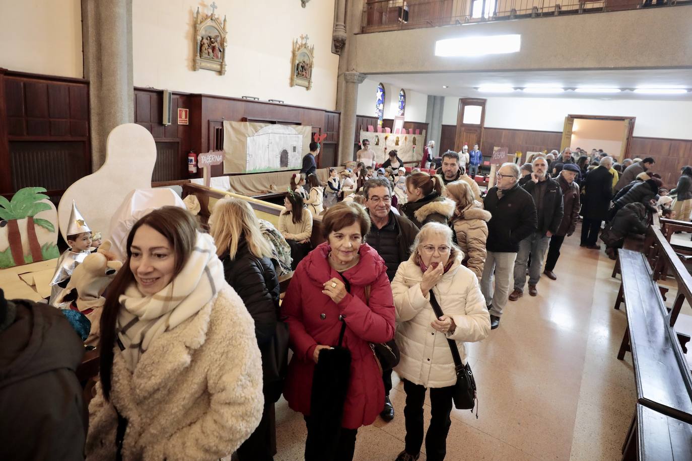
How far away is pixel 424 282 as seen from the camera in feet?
6.66

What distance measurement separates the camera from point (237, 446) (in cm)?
131

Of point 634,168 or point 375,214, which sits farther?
point 634,168

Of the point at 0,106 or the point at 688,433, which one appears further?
the point at 0,106

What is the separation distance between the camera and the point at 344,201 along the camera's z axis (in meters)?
2.29

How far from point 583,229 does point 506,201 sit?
16.3ft

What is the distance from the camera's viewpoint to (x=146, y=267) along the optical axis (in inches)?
48.4

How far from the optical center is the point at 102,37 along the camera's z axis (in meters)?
6.27

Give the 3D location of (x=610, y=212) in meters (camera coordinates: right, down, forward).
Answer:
(4.98, -0.34, 7.61)

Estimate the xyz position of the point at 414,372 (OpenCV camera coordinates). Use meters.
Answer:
(0.37, 0.76, 2.15)

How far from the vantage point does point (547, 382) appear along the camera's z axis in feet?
11.2

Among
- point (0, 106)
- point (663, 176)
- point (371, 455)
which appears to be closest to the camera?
point (371, 455)

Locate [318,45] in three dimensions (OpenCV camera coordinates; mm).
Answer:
(-772, -5206, 11359)

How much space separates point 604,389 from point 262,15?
9669 millimetres

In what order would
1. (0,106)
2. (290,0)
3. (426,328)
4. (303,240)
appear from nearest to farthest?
(426,328) → (303,240) → (0,106) → (290,0)

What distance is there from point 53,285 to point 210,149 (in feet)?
21.5

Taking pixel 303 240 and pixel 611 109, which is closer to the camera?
pixel 303 240

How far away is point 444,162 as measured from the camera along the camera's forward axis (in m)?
4.57

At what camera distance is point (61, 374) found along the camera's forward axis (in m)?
0.90

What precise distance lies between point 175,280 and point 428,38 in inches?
419

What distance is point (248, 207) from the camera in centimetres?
205

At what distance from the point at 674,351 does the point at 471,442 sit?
1.65m

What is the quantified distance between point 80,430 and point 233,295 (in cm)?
55
